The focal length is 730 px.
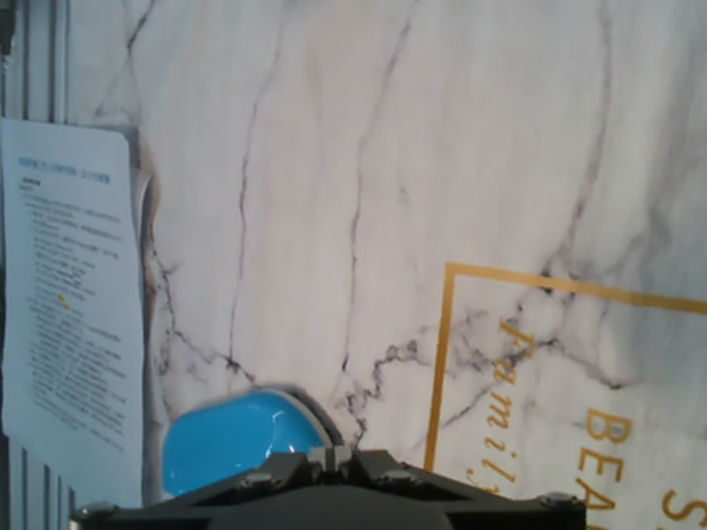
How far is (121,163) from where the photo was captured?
50.4 centimetres

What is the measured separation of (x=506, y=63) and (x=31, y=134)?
1.379ft

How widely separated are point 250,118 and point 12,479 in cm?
48.7

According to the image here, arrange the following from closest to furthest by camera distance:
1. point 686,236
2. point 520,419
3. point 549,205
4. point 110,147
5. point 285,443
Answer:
point 686,236 → point 549,205 → point 520,419 → point 285,443 → point 110,147

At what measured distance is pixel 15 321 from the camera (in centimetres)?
65.2

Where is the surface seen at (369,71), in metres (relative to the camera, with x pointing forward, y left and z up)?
(0.365, -0.008, 0.097)

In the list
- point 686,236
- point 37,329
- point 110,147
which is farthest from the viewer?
point 37,329

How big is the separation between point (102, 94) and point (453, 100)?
0.951 ft

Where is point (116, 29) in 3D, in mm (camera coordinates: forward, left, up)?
(492, 161, 160)

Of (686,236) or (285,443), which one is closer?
(686,236)

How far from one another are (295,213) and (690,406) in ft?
0.731

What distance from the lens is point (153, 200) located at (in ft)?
1.631

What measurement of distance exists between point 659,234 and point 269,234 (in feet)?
0.724

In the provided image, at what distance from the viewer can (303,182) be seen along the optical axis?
406 millimetres

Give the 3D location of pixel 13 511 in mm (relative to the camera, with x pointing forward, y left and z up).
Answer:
(715, 334, -242)

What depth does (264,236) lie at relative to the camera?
1.421 feet

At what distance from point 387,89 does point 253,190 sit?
11.4cm

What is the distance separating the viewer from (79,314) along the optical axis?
1.902 feet

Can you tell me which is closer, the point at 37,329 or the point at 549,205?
the point at 549,205

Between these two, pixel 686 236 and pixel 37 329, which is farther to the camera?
pixel 37 329

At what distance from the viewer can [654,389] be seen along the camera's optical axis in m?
0.302

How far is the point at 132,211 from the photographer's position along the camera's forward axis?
1.654 ft

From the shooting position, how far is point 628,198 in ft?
0.968
